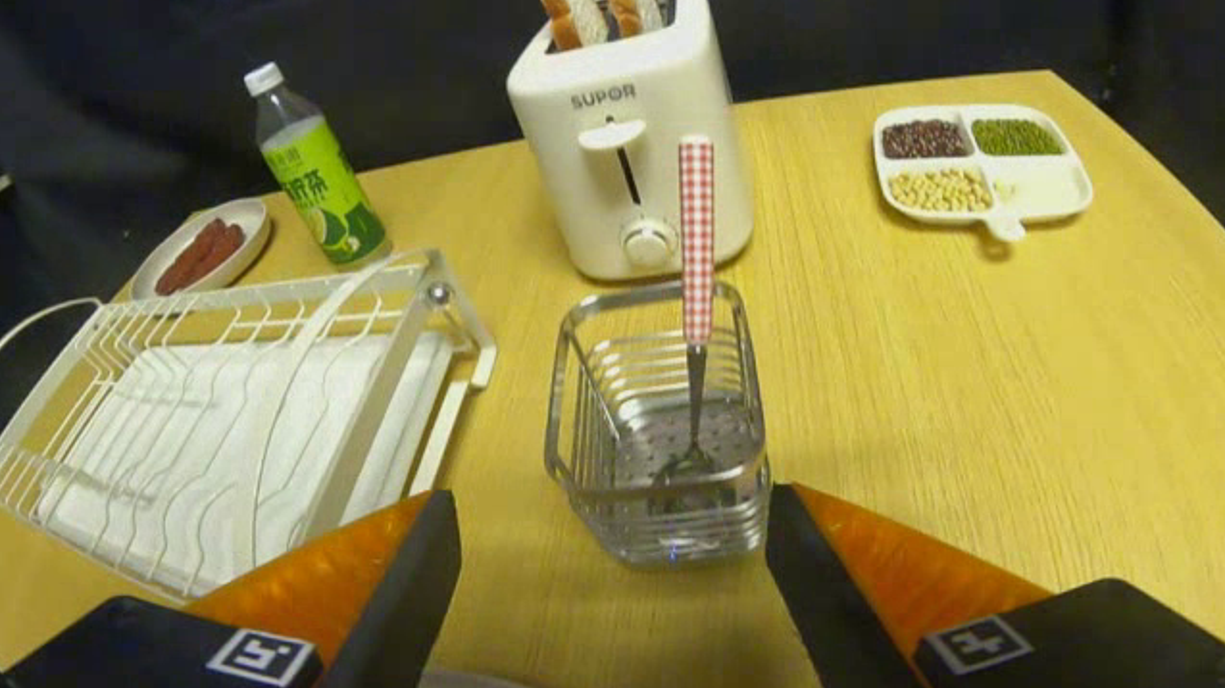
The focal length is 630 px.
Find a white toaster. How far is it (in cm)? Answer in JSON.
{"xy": [612, 97], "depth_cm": 32.1}
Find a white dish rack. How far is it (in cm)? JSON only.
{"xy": [237, 414], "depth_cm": 37.0}
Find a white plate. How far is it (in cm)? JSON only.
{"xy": [245, 212], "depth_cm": 65.3}
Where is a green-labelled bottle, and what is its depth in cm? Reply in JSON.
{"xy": [297, 139], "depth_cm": 43.1}
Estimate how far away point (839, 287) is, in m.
0.359
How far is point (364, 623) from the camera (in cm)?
8.2
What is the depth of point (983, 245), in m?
0.352
